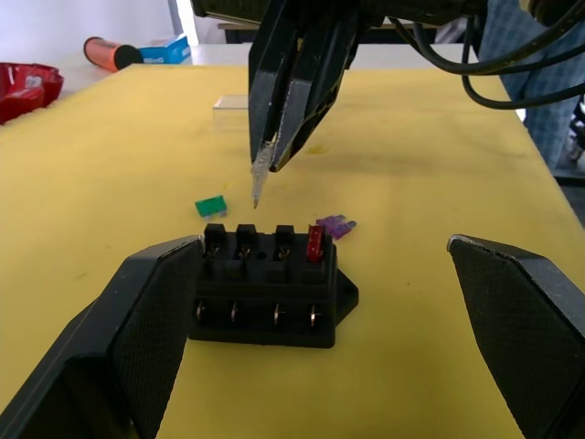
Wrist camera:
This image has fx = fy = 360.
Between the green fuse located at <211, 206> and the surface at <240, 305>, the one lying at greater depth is the green fuse located at <211, 206>.
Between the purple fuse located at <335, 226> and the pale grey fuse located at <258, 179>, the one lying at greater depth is the purple fuse.
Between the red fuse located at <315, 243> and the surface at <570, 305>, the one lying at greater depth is the red fuse located at <315, 243>.
